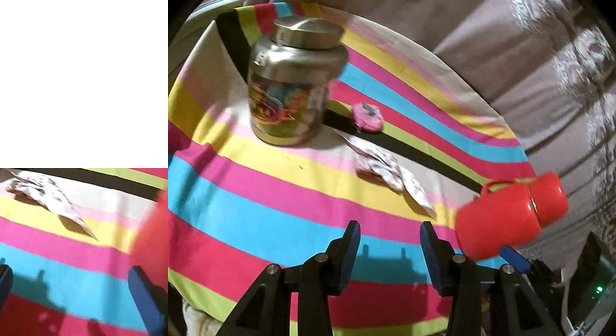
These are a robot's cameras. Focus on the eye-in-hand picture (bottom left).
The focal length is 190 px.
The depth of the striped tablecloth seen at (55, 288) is 242 millimetres.
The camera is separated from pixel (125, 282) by 252 millimetres.
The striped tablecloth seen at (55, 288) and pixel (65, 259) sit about 44 millimetres from each other.
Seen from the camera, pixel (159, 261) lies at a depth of 189 millimetres.
